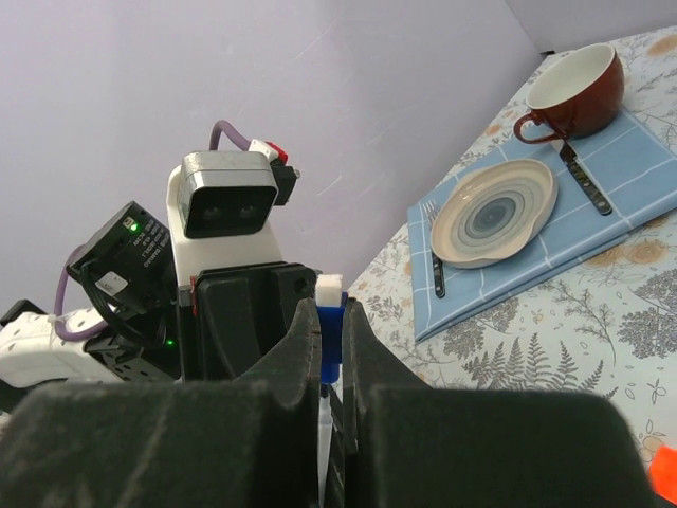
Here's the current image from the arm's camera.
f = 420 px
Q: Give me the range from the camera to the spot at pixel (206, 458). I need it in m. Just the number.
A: 0.031
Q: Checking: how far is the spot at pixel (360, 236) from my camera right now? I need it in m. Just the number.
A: 0.794
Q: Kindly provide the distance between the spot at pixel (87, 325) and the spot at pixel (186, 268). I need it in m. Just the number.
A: 0.206
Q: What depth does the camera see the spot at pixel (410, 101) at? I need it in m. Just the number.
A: 0.754
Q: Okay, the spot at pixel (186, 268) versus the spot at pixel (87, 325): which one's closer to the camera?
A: spot at pixel (186, 268)
